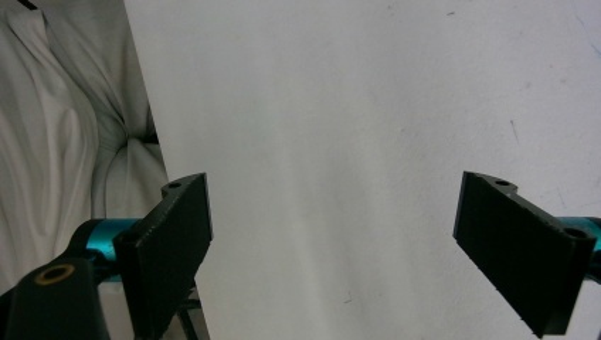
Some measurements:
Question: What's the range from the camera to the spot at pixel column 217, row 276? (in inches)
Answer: It's 8.6 inches away.

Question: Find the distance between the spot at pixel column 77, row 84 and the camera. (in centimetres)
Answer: 35.9 centimetres from the camera.

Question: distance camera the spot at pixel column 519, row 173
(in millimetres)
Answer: About 201 millimetres from the camera.

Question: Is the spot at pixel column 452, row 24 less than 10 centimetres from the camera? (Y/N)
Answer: N

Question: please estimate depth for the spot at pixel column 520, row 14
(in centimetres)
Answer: It's 20.6 centimetres away.

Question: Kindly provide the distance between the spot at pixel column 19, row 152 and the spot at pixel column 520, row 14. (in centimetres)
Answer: Estimated: 43.6 centimetres.

